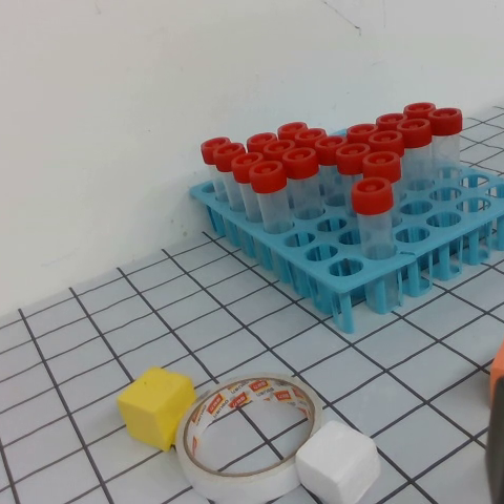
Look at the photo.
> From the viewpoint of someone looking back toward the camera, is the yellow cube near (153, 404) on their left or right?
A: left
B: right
B
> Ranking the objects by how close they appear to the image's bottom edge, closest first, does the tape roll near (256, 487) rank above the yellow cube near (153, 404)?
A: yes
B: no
A
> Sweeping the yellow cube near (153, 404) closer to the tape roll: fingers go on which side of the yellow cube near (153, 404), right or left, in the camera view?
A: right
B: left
B
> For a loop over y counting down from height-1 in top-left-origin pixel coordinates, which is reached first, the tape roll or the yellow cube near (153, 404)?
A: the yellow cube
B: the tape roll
B
